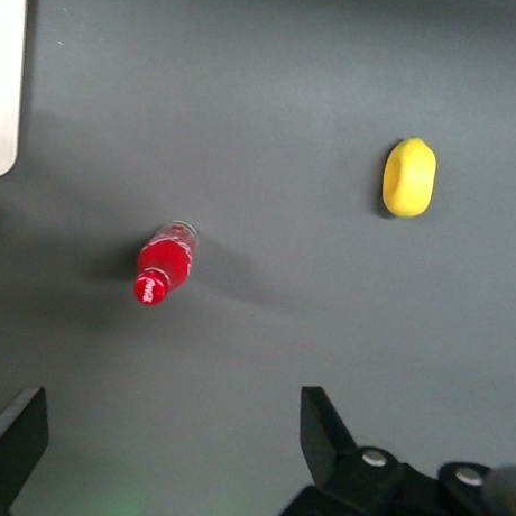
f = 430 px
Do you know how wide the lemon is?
52 millimetres
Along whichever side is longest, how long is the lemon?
87 millimetres
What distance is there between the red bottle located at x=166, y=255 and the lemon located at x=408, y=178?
274 millimetres
